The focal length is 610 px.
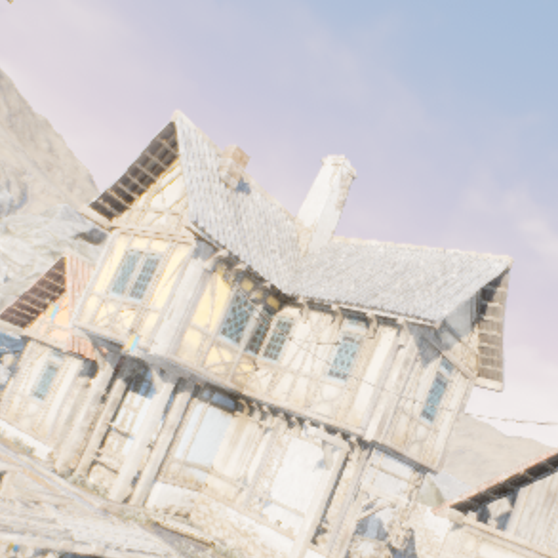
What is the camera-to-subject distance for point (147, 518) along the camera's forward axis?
1530 cm

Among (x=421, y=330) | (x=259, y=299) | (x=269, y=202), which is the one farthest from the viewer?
(x=269, y=202)

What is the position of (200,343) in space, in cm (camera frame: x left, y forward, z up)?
(191, 1600, -174)

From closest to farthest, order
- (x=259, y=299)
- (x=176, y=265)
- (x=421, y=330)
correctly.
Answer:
(x=421, y=330), (x=176, y=265), (x=259, y=299)

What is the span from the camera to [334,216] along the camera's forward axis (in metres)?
20.6

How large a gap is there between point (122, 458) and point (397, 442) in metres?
7.85

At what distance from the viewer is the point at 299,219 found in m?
20.5

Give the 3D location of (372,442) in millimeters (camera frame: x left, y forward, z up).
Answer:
(-2252, 14109, -3953)

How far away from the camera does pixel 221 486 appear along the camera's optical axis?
55.1 feet

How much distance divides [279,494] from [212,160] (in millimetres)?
9146

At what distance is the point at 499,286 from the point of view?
16.4 m

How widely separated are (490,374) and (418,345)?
157 inches

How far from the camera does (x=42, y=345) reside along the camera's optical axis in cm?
2232

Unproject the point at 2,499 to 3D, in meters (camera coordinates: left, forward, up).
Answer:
(5.18, 11.94, -4.26)

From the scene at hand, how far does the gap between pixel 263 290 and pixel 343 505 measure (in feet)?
20.8

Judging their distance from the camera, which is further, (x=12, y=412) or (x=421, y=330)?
(x=12, y=412)

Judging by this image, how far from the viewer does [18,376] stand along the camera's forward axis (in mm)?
22344

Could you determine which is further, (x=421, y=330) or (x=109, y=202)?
(x=109, y=202)

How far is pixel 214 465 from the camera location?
1733 cm

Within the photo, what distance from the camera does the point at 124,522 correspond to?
13.6 metres

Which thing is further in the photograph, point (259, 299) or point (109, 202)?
point (109, 202)

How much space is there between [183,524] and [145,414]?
11.4 feet

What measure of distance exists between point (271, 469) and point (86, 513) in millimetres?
4618
